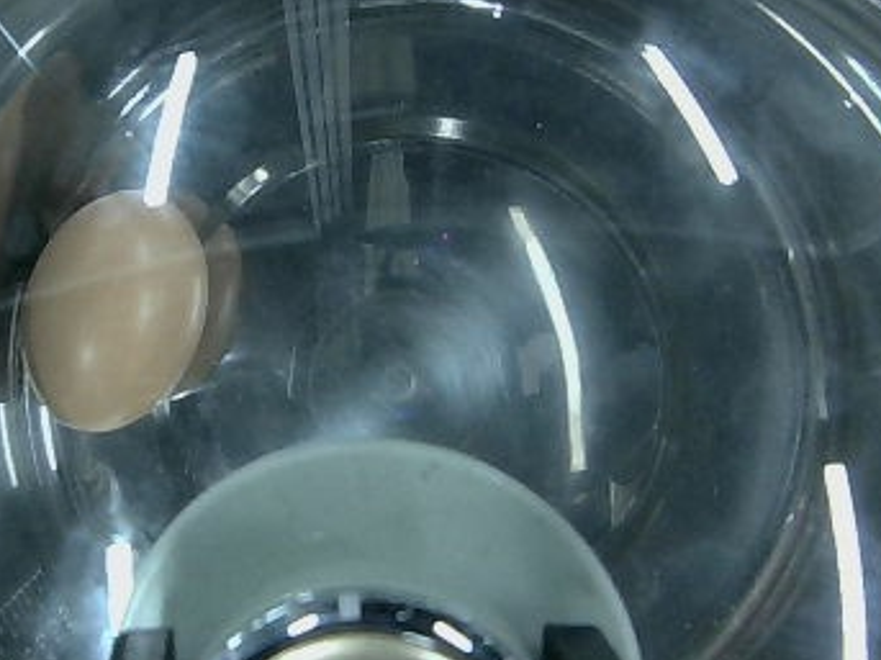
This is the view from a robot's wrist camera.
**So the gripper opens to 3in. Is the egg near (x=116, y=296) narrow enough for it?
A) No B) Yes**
B) Yes

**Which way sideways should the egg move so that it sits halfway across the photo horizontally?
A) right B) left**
A) right

